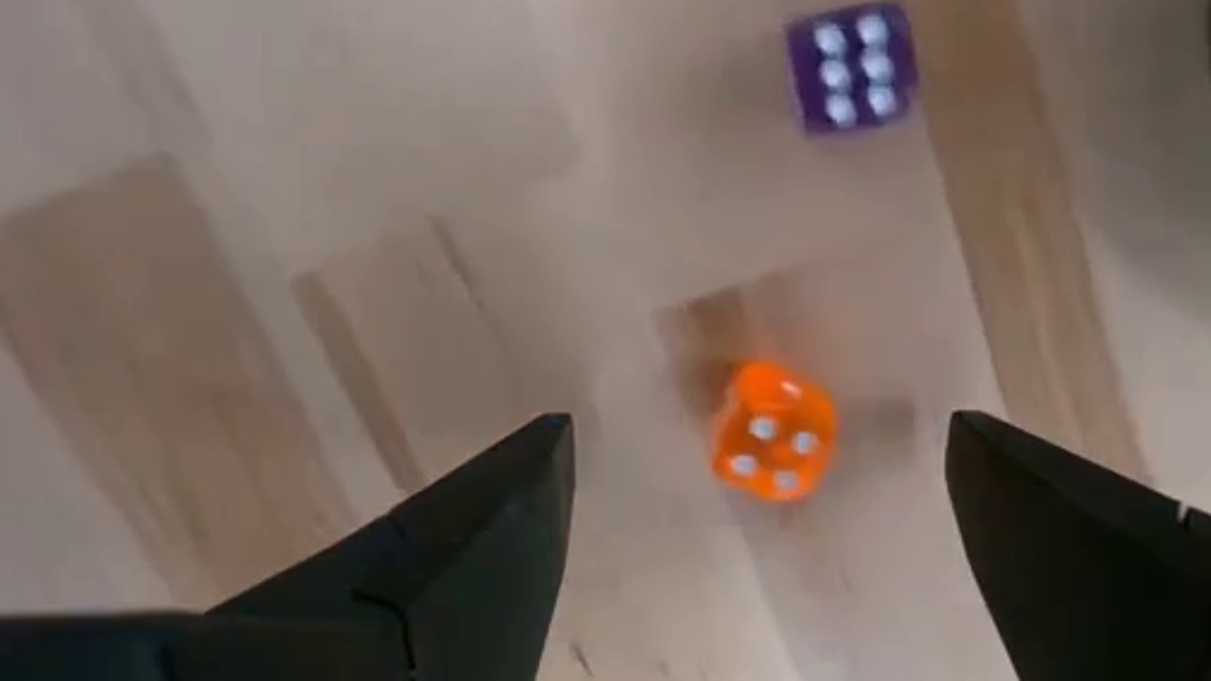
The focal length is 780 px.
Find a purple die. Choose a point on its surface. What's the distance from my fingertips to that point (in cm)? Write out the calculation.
Where the fingertips would meet: pixel (774, 439), depth ≈ 10.9 cm
Purple die: pixel (850, 65), depth ≈ 9.9 cm
Forward = object depth - fingertip depth = 9.9 - 10.9 = -1.0 cm
Right of the fingertips ≈ 0.9 cm
Down from the fingertips ≈ -4.9 cm
Distance = √(forward² + right² + down²) = √((-1.0)² + 0.9² + (-4.9)²) = 5.1 cm
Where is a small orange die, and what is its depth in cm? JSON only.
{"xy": [770, 432], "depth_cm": 11.1}
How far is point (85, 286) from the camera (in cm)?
11.3
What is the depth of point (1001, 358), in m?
0.12
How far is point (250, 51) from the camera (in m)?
0.10
